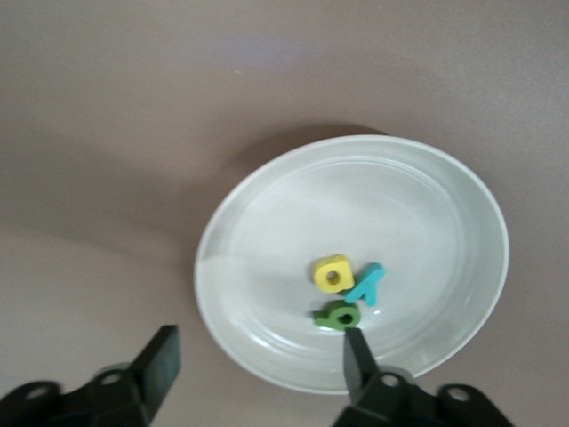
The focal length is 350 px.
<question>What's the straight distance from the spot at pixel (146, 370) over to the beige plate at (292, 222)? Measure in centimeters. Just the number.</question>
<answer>12.6</answer>
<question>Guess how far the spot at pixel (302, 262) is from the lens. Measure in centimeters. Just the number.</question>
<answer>23.6</answer>
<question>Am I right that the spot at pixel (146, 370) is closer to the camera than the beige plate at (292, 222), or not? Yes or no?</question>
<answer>Yes.</answer>
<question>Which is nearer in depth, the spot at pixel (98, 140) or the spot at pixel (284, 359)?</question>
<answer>spot at pixel (98, 140)</answer>
